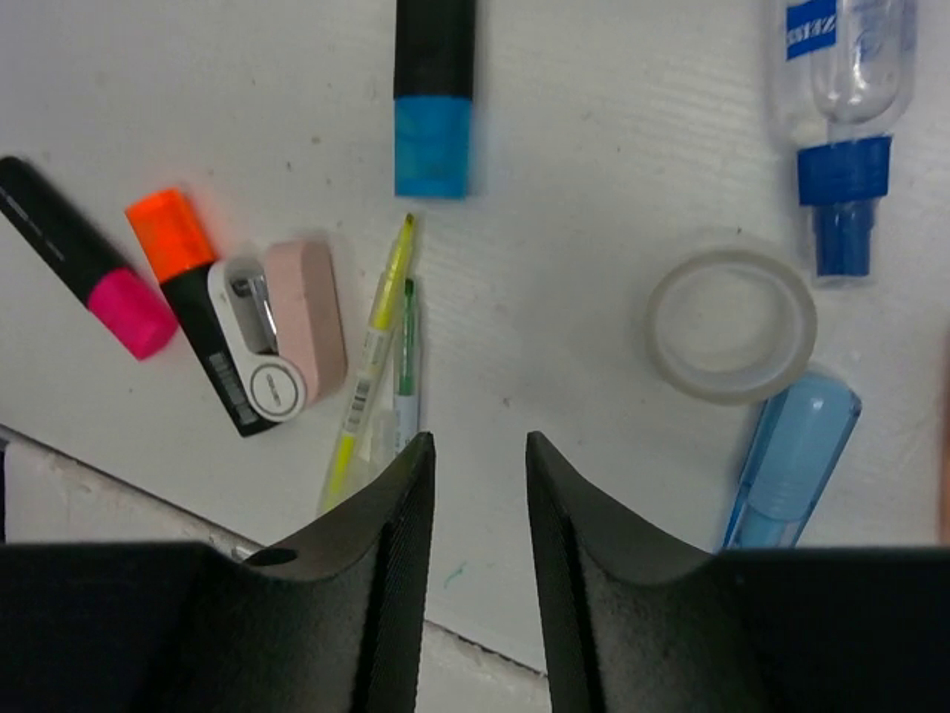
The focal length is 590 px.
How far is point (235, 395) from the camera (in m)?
0.244
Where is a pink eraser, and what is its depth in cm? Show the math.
Position in the image: (308, 312)
Edge pixels: (293, 239), (323, 397)
Span in the image = √((323 − 293)² + (397 − 239)²) = 161 px
Real span ≈ 6.0 cm
Depth = focal length × real span / span in the image = 590 × 6.0 / 161 = 22.0 cm
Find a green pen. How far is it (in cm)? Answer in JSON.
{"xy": [405, 357], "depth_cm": 22.8}
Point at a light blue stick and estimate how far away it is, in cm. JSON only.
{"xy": [787, 461], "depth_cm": 19.0}
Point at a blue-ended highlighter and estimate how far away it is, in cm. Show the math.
Position in the image: (434, 89)
Edge pixels: (394, 97), (473, 100)
Span in the image = √((473 − 394)² + (100 − 97)²) = 79 px
Real span ≈ 2.6 cm
Depth = focal length × real span / span in the image = 590 × 2.6 / 79 = 19.4 cm
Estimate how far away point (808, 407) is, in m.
0.184
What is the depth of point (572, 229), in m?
0.203
